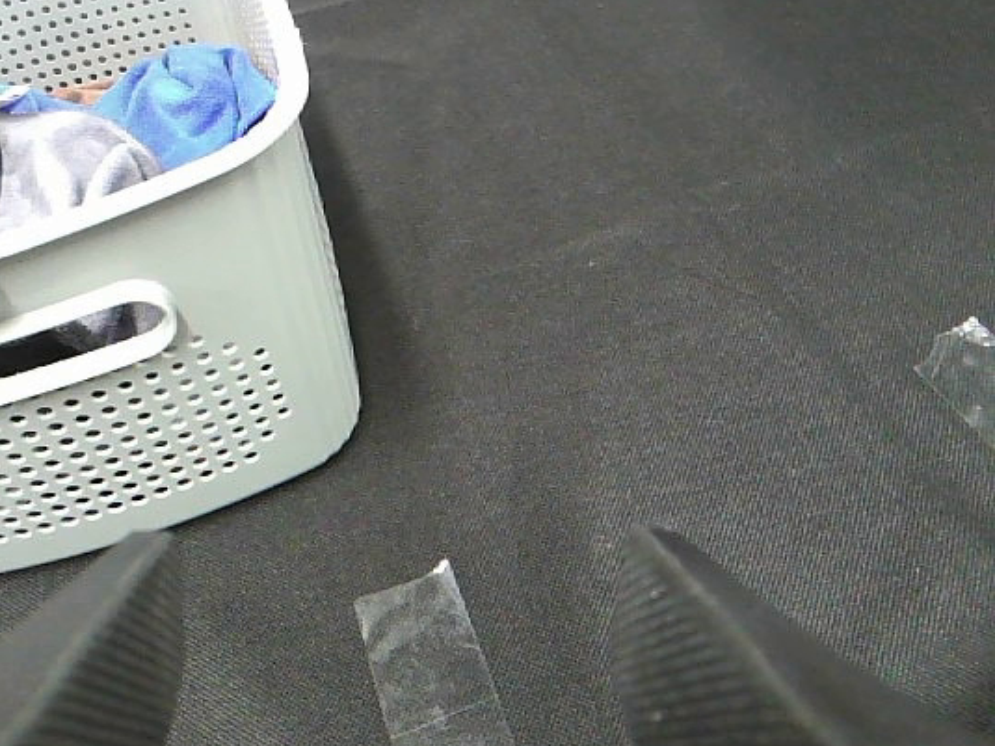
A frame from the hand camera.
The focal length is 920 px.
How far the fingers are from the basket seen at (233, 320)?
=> Roughly 9.4 in.
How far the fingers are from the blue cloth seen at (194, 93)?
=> Roughly 17.3 in.
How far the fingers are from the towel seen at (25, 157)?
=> Roughly 17.6 in.
